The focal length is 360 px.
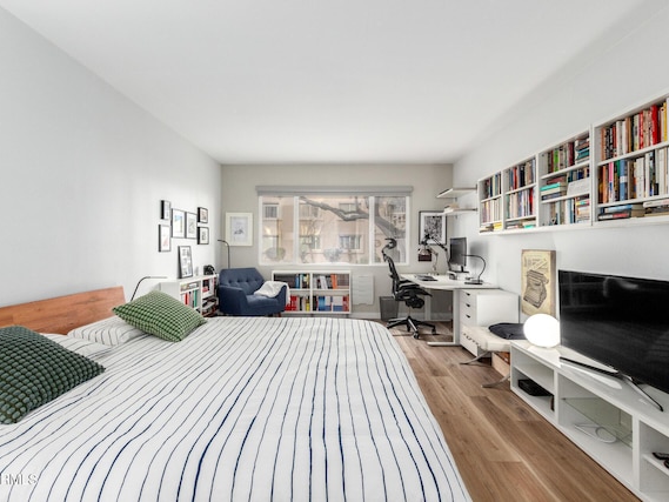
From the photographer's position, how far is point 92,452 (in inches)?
40.7

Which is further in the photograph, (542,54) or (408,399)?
(542,54)

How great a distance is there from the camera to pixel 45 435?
3.71 ft

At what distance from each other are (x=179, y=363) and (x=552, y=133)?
11.0ft

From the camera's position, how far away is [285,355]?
201 centimetres

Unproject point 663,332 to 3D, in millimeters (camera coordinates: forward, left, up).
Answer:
(1733, -1589, -392)

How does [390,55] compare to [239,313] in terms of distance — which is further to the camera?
[239,313]

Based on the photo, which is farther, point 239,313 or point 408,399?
point 239,313

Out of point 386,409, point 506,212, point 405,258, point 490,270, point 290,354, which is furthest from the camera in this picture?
point 405,258

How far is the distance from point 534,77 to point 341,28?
1.66 meters

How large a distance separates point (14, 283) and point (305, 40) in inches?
90.9

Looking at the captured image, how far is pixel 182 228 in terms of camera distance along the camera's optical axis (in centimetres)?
431

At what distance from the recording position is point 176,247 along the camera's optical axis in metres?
4.18

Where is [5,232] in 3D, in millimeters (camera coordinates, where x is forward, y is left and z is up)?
(1994, 1869, 106)

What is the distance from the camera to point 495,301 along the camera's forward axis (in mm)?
3672

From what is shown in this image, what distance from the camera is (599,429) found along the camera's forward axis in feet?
7.20

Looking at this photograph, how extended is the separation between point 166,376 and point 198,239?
3.46m

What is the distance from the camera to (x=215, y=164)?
18.3 feet

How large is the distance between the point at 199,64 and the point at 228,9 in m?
0.71

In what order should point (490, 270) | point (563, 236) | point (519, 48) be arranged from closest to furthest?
point (519, 48) → point (563, 236) → point (490, 270)

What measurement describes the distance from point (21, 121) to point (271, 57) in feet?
5.21

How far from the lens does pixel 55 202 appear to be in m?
2.36

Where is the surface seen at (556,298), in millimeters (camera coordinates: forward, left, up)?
(3004, -1866, -396)
